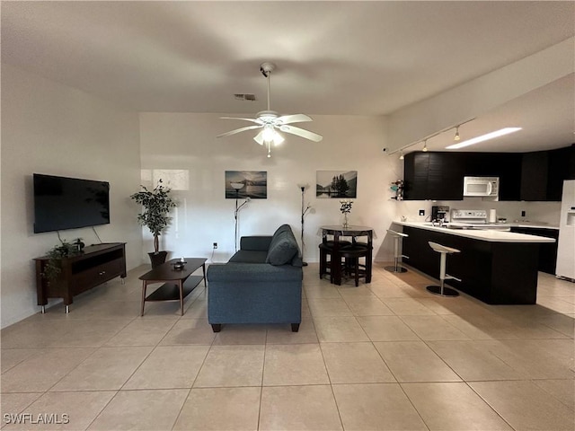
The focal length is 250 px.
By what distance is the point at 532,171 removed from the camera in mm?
4914

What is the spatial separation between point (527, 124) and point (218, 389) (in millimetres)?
4674

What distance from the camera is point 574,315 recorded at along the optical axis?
2959 mm

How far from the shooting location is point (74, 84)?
3.51m

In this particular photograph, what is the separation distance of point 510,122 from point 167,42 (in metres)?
4.23

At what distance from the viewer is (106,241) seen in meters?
4.21

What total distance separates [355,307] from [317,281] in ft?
3.64

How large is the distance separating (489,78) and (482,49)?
55cm

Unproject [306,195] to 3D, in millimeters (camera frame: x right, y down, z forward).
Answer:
(417, -437, 5359)

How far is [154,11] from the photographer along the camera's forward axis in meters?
2.10

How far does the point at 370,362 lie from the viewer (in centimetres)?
213

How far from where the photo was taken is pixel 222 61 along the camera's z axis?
293 cm

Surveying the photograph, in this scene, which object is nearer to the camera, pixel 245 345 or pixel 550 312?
pixel 245 345

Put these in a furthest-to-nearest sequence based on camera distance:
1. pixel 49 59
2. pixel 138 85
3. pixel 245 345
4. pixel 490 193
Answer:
1. pixel 490 193
2. pixel 138 85
3. pixel 49 59
4. pixel 245 345

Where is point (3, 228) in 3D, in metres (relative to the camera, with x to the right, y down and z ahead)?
(-3.09, 0.14, 2.69)

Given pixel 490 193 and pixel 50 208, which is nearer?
pixel 50 208

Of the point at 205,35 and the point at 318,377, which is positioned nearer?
the point at 318,377

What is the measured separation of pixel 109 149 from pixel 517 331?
6227mm

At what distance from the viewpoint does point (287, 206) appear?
5.36 meters

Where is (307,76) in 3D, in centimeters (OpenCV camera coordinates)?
(27, -185, 330)

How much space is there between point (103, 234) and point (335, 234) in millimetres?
3864

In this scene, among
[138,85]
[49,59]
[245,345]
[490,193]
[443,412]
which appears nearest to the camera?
[443,412]

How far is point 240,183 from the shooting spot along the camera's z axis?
17.2 ft
